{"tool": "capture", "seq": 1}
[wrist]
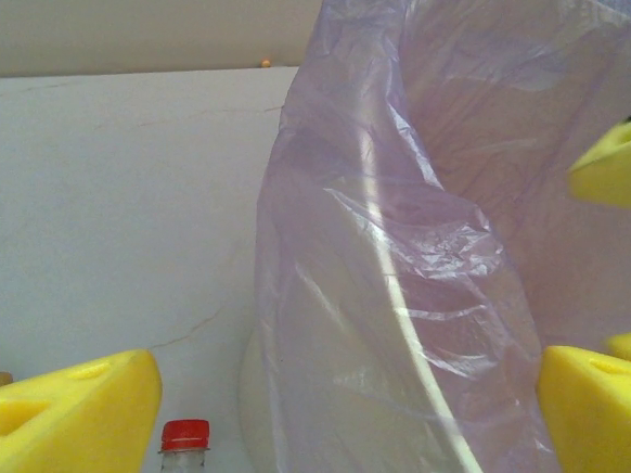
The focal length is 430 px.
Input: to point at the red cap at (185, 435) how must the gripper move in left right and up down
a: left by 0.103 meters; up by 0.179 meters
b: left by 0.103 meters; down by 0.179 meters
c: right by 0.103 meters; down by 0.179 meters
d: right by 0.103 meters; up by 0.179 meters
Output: b
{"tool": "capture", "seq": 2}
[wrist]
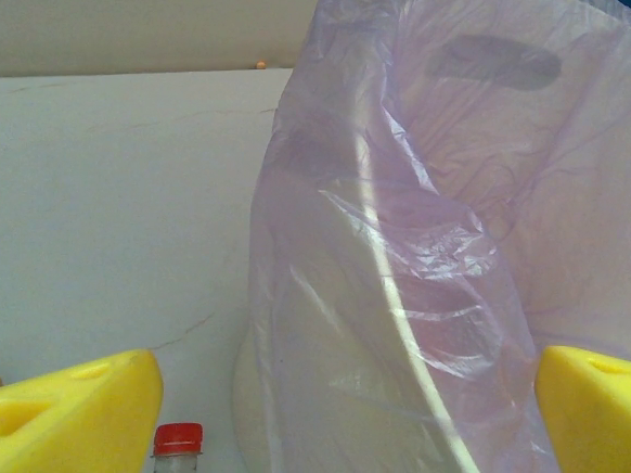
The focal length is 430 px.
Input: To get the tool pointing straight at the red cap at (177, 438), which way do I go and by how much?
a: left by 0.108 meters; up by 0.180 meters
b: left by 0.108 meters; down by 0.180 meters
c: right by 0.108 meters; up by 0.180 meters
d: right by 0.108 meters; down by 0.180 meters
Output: b
